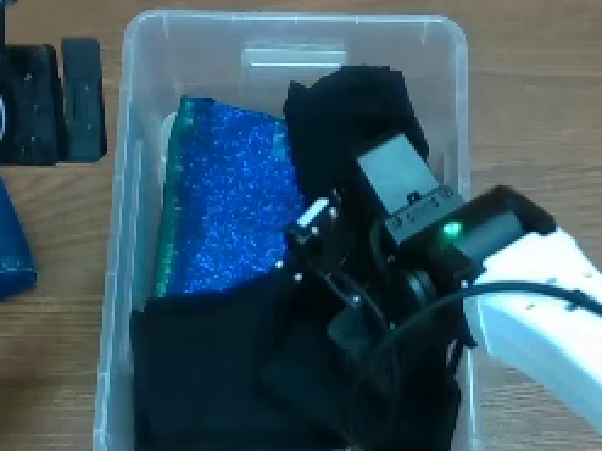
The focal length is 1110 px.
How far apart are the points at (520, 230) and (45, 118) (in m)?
0.27
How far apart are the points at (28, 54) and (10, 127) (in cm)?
4.1
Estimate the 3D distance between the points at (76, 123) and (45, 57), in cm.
4.5
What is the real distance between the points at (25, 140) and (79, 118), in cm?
3.4
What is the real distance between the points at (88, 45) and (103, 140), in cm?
5.3
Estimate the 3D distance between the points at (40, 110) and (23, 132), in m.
0.02
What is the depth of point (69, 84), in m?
0.63
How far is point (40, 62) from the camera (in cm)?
60.4
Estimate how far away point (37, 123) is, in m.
0.62
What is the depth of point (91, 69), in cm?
62.9
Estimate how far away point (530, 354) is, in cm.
57.0
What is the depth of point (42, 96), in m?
0.61
